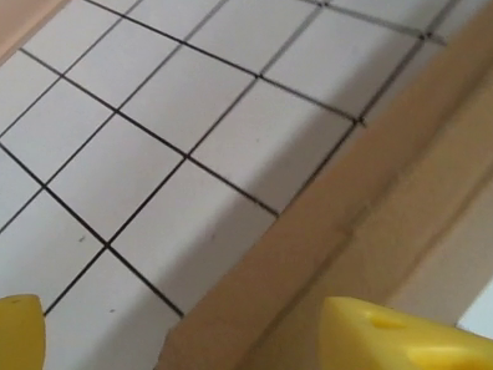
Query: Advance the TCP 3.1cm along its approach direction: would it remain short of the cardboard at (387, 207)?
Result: yes
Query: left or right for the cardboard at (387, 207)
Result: right
